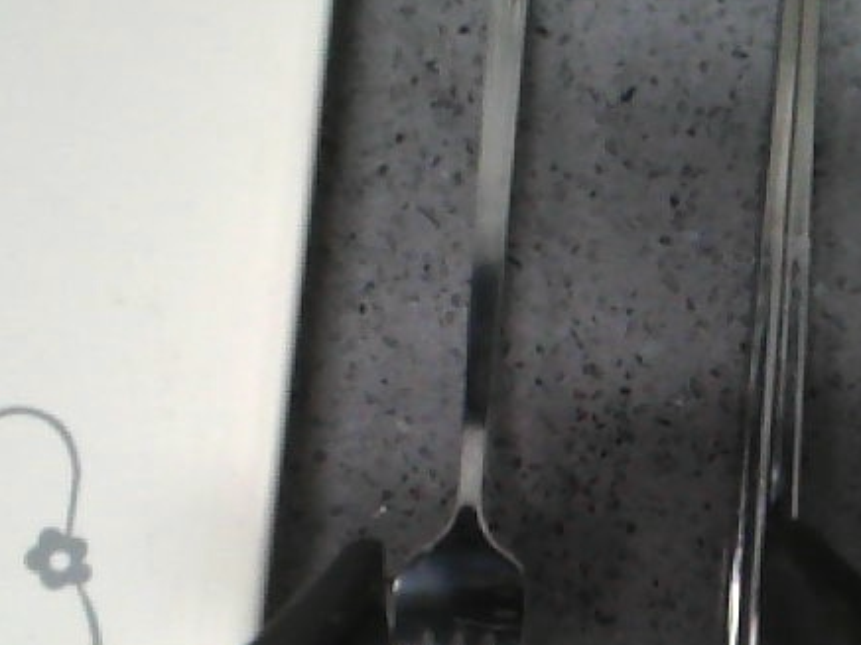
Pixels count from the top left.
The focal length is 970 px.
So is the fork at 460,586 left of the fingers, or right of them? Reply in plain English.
In the photo, the fork at 460,586 is found to the left of the gripper.
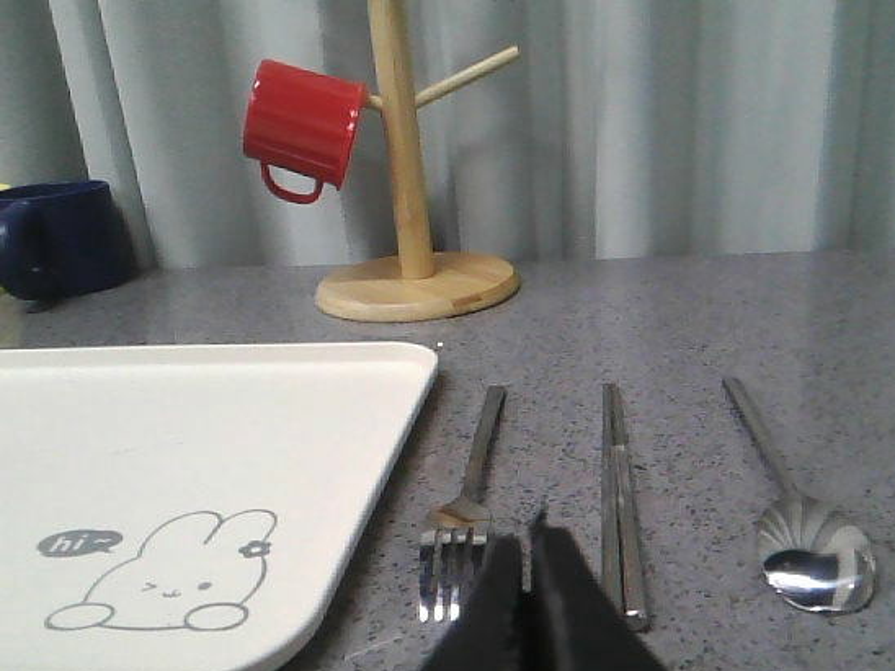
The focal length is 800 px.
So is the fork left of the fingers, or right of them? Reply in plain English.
In the photo, the fork is found to the left of the gripper.
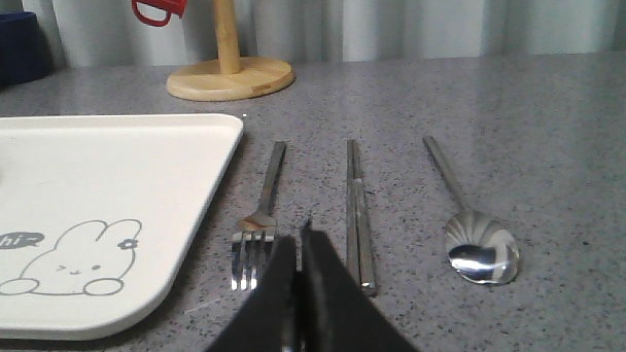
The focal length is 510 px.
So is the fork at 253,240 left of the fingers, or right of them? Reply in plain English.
In the photo, the fork at 253,240 is found to the left of the gripper.
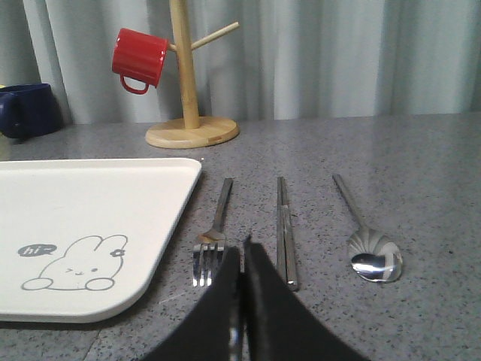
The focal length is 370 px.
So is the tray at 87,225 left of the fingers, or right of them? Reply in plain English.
In the photo, the tray is found to the left of the gripper.
